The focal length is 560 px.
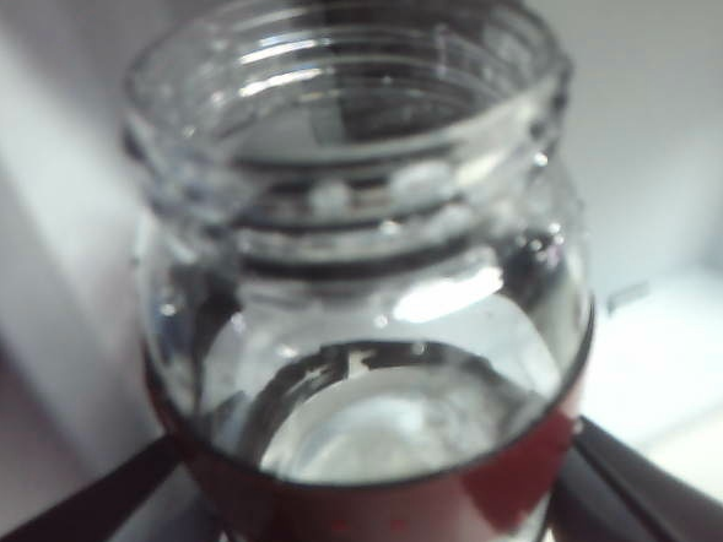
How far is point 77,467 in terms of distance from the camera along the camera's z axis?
0.255m

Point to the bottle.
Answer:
[363, 290]

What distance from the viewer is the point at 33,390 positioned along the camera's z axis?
290 mm

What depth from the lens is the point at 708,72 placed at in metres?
0.222

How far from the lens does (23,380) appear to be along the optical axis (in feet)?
0.982

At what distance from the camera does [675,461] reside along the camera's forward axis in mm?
196

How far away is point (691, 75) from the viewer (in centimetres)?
22.2

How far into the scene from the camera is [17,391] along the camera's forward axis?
0.958ft
